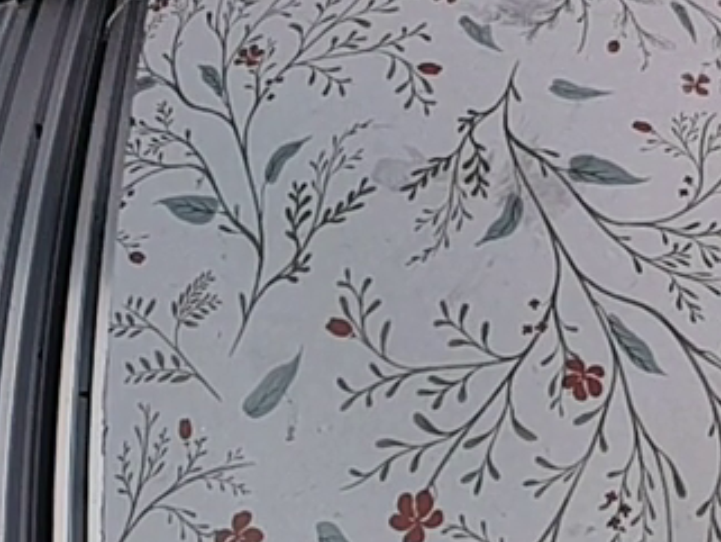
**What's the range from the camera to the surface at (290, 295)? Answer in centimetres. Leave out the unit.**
29.9

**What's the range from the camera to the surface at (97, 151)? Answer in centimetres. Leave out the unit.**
37.3

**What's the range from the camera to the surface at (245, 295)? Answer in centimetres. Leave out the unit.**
30.4

